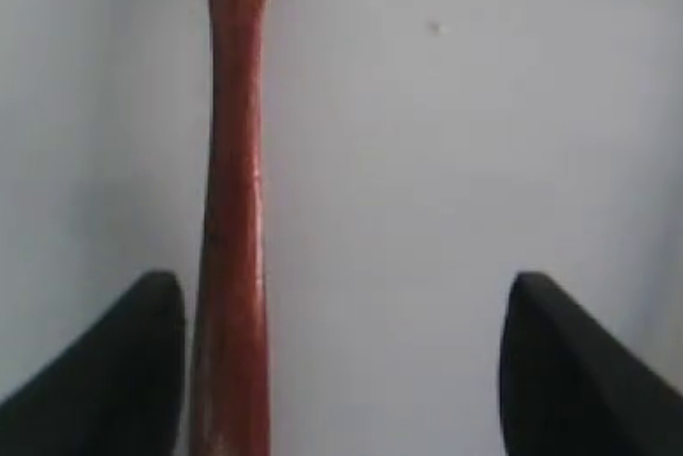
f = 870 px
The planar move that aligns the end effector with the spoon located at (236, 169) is 0.8 in left and 0.4 in up.
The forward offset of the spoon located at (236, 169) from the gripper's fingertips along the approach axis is 1.5 in.
